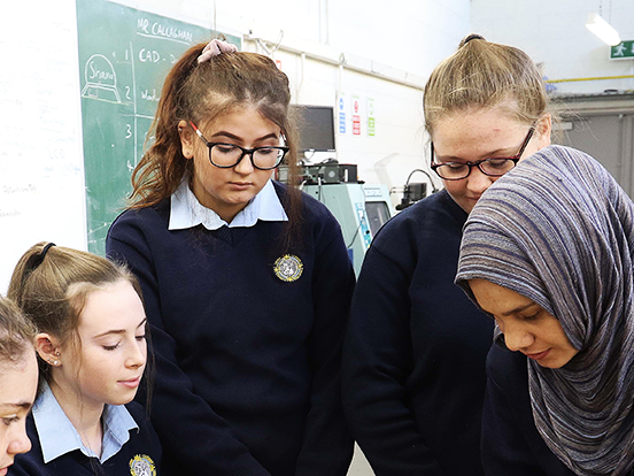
> How far away from the viewer does point (611, 407) sit? In metres, please. Reply in plain English.
It's 1.74m away.
> What depth would a depth sensor at the camera report for the schoolgirl in navy sweater at (240, 313)? In metres, please. Reply in plain English.
Its depth is about 2.25m.
> Work out how far the black-framed glasses at (480, 164) is from the camera's viewpoint. In metres, please. Reply in plain English.
The depth is 2.00m.
> What distance separates point (611, 407) from the black-framed glasses at (480, 164)? In metres, please. Reply in plain English.
Estimated: 0.45m.
> how far away is point (176, 340) from the schoolgirl in navy sweater at (240, 313)
In metres, please. Reply in plain English.
Estimated: 0.11m.
